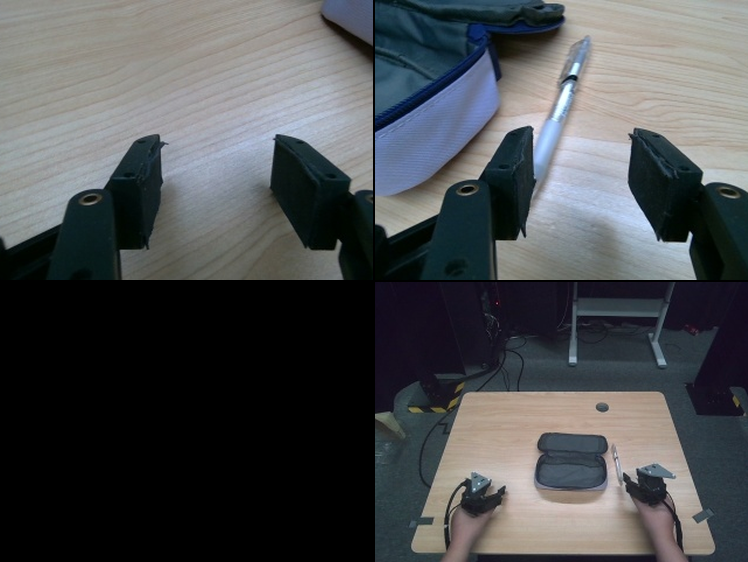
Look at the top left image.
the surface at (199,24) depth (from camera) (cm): 17
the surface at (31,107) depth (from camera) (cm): 14
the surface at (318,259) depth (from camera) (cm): 10
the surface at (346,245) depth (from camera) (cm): 7
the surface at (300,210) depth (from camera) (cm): 8
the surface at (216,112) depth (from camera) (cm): 14
